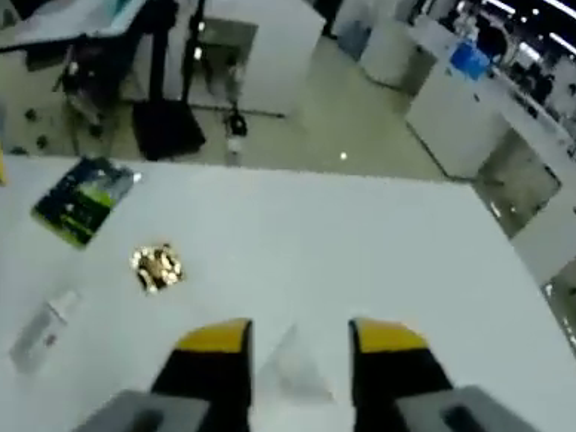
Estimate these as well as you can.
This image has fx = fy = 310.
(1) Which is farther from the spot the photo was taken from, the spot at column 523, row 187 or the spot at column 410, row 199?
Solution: The spot at column 523, row 187
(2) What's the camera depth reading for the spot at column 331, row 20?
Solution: 12.2 feet
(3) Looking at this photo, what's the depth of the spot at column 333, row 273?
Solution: 1.5 feet
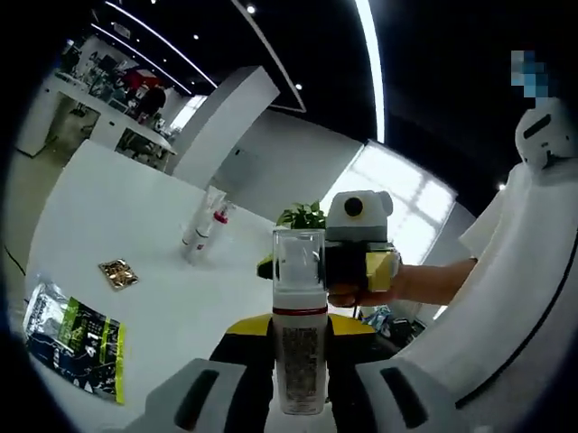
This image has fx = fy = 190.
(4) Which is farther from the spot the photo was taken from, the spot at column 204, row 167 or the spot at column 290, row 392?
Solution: The spot at column 204, row 167
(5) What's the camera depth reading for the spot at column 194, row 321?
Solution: 0.9 feet
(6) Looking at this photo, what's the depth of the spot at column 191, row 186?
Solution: 3.4 feet
